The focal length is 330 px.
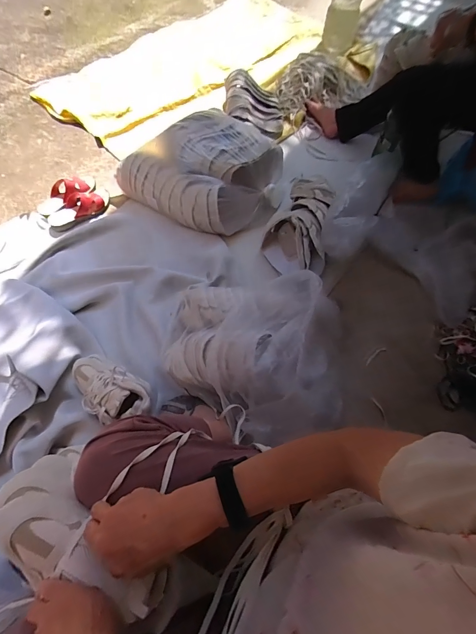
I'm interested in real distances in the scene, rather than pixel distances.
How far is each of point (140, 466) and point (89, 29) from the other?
2523mm

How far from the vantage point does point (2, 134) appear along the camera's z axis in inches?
55.89

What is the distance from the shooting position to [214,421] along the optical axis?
759 millimetres

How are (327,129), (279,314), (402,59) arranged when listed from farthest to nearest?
(327,129) > (402,59) > (279,314)

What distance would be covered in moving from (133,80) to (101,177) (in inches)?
30.11

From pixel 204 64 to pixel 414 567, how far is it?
7.175 feet

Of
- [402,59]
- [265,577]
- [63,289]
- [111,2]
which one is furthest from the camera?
[111,2]

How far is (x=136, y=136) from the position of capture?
1.42 m

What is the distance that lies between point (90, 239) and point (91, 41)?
5.013 ft

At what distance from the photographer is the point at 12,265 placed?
3.422 ft

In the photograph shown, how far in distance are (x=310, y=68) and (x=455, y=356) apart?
1365 millimetres

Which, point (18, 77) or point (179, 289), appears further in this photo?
point (18, 77)

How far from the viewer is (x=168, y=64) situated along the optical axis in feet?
5.74

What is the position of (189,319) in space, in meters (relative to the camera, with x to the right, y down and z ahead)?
(-0.129, 0.007, 0.869)

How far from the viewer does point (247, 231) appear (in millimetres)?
1185

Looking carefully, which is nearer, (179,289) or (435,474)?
(435,474)

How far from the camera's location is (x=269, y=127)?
1.41 m

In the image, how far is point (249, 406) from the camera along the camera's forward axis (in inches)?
28.75

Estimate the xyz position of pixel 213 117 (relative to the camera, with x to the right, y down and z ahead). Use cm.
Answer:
(-8.4, -67.6, 111.1)

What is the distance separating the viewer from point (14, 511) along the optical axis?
0.40 metres

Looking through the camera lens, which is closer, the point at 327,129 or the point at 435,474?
the point at 435,474

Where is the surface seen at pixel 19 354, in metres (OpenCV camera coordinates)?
(-0.538, 0.091, 0.808)

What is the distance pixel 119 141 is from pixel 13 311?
2.883ft
